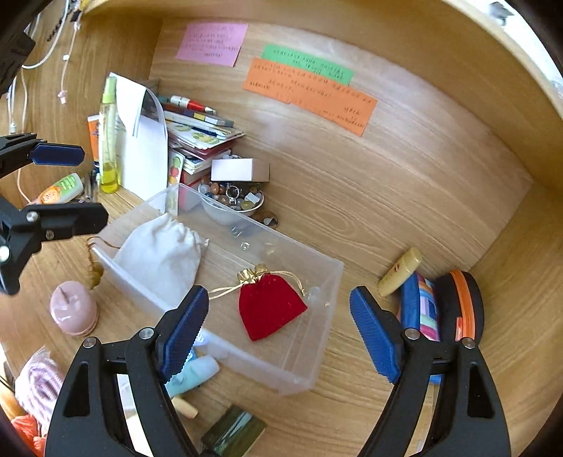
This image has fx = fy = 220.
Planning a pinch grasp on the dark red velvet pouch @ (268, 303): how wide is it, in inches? ~2.8 inches.
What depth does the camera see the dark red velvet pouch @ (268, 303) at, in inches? ~9.7 inches.
